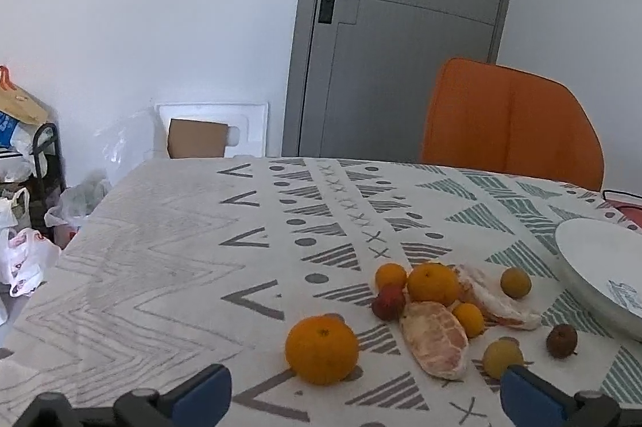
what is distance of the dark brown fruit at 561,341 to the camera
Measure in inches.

Roughly 11.6 inches.

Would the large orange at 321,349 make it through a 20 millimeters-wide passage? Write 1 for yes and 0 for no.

0

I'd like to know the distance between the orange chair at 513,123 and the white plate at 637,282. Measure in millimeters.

Roughly 596 millimeters.

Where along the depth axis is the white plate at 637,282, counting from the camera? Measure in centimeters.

Roughly 41.0 centimeters.

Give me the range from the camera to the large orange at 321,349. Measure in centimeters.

Roughly 23.8 centimeters.

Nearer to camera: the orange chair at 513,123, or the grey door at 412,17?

The orange chair.

